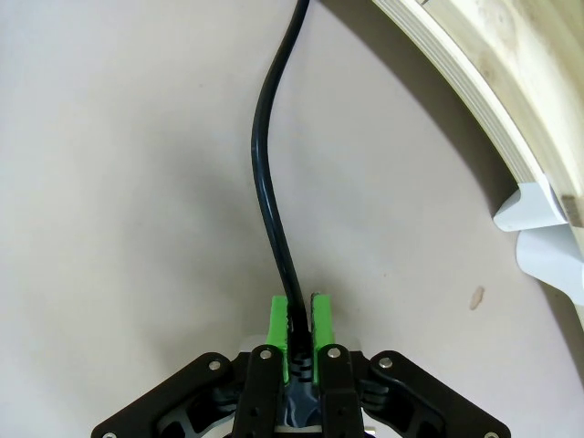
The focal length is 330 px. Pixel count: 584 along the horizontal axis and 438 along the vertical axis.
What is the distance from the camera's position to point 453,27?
0.359 feet

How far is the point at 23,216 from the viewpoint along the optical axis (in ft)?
0.46

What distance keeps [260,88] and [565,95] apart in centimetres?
15.5

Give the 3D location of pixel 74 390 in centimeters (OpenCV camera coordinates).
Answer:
(-13.1, 9.8, 15.1)

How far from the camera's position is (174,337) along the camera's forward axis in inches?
6.26

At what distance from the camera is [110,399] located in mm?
155

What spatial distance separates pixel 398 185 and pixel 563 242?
111 millimetres

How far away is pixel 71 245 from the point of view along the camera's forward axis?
14.7 centimetres

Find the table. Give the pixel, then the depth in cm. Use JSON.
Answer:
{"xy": [119, 182], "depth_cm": 14.9}

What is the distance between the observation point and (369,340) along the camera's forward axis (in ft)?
0.58

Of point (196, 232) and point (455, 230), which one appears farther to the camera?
point (455, 230)

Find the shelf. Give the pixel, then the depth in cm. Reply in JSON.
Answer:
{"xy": [493, 82], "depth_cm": 11.5}

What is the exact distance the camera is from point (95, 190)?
0.483 feet

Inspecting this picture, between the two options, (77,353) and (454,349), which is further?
(454,349)

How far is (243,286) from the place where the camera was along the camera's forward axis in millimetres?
163

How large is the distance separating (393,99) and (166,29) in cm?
12.9

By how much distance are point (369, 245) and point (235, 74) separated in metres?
0.11

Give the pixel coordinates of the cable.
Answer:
[265, 155]

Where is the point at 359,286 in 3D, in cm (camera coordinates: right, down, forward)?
(3.6, 3.2, 17.3)
